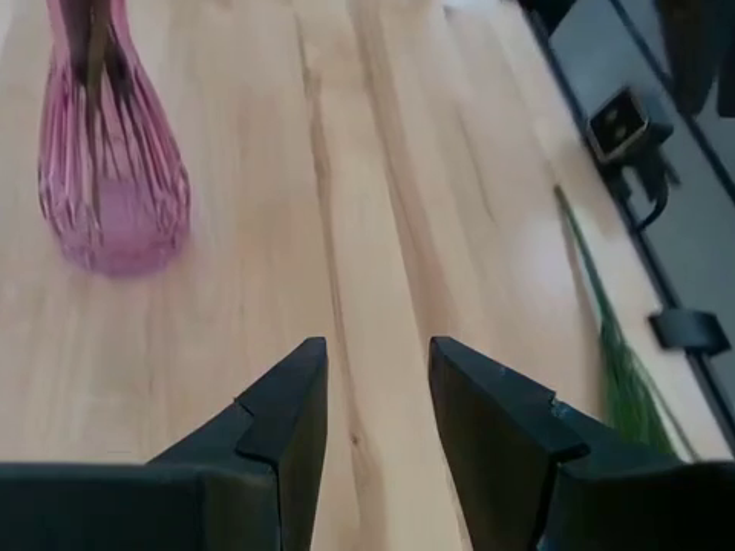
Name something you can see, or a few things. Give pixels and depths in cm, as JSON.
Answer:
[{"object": "pink vase", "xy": [112, 182], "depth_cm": 20.1}]

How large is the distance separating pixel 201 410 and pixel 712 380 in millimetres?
324

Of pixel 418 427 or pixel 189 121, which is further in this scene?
pixel 189 121

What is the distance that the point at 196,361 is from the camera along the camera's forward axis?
0.234 m

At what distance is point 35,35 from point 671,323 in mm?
455

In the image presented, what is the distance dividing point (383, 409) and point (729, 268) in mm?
2157

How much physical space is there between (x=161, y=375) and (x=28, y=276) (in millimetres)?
83

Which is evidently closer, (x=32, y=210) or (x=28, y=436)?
(x=28, y=436)

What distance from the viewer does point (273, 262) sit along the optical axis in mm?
275

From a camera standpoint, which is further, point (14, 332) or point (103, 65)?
point (14, 332)

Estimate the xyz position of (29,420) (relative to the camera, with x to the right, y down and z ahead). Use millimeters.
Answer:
(-144, 62, 199)

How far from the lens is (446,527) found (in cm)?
23.3

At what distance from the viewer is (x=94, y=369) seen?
0.712 feet

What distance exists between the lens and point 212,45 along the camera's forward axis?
34.8 centimetres

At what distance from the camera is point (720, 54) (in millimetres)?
198

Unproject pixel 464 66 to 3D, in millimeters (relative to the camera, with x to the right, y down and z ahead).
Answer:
(82, -178, 431)

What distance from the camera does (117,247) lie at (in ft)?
0.733

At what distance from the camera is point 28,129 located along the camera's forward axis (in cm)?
26.8
